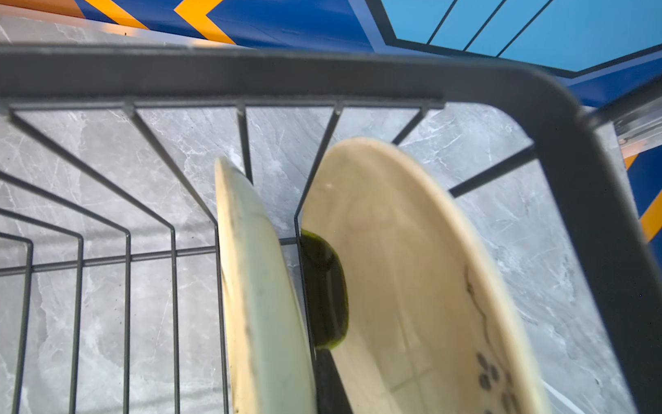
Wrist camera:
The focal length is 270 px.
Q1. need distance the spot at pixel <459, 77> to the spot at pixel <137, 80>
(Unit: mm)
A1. I'd say 79mm.

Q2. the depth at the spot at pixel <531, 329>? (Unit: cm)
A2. Maybe 23.3cm.

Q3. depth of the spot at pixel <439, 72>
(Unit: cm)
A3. The depth is 7.3cm.

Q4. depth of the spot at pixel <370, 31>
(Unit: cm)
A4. Roughly 25.6cm.

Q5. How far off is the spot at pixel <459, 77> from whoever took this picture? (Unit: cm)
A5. The spot at pixel <459, 77> sits about 7.6cm away.

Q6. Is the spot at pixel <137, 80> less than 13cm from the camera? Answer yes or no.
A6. yes

